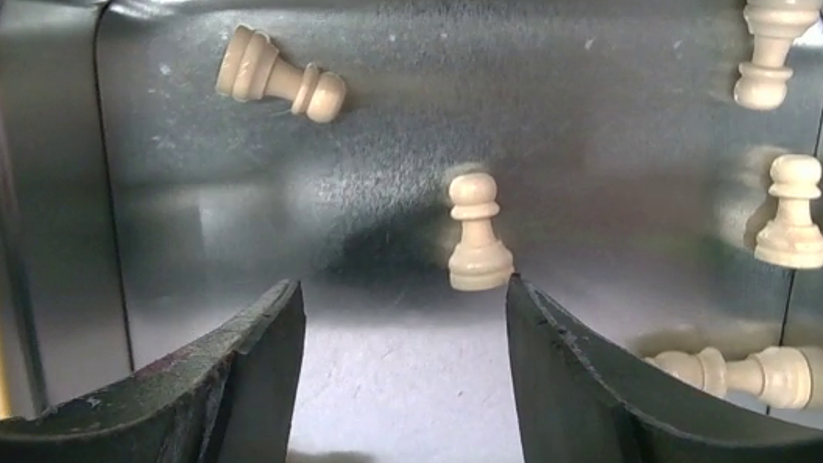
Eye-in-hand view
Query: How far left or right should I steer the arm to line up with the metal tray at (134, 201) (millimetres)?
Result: left 69 millimetres
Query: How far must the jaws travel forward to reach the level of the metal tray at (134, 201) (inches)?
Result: approx. 0.8 inches
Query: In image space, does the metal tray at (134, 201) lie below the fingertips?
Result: no
